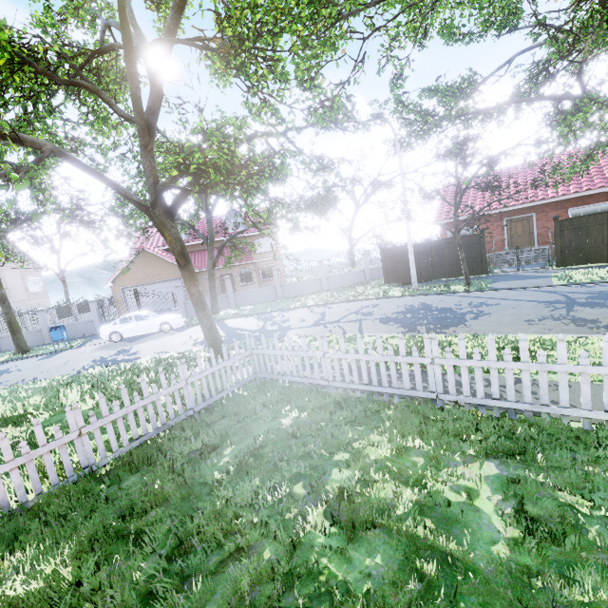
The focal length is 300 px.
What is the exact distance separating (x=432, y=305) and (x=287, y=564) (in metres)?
11.9

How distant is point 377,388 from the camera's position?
5.36m

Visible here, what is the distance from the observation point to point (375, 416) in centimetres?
485

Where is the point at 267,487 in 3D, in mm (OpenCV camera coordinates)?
(-424, 2133, 3527)

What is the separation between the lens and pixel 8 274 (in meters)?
27.6

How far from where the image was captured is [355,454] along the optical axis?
3924 mm

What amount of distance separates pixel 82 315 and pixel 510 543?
126 feet

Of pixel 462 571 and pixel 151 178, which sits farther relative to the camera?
pixel 151 178

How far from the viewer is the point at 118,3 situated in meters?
6.56

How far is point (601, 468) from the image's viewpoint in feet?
10.1

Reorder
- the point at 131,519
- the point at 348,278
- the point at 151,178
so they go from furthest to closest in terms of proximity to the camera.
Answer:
the point at 348,278
the point at 151,178
the point at 131,519

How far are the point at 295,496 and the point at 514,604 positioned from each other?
6.50 feet

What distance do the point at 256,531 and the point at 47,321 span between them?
25.7 metres

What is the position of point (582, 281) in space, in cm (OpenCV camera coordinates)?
(1134, -91, 1236)

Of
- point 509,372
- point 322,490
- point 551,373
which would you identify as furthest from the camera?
point 551,373

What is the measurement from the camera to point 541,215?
1975 centimetres

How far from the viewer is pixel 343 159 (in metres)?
6.22

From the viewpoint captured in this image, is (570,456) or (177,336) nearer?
(570,456)

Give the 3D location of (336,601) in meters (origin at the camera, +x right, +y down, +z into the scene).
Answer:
(0.24, 2.17, 2.21)

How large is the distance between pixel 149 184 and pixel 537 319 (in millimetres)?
11634

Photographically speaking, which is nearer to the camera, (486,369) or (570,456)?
(570,456)

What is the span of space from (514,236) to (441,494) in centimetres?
2303

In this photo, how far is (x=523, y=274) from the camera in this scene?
15.9 metres
